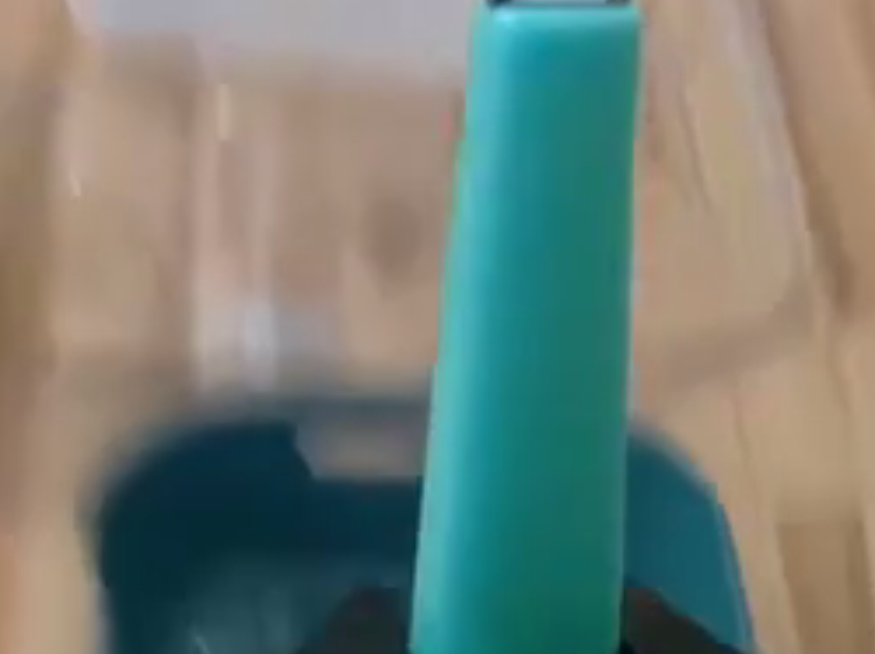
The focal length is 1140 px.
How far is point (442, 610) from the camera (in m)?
0.09
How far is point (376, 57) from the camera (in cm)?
41.6
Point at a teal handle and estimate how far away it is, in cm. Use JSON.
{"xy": [516, 571], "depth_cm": 8.8}
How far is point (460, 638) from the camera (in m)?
0.09
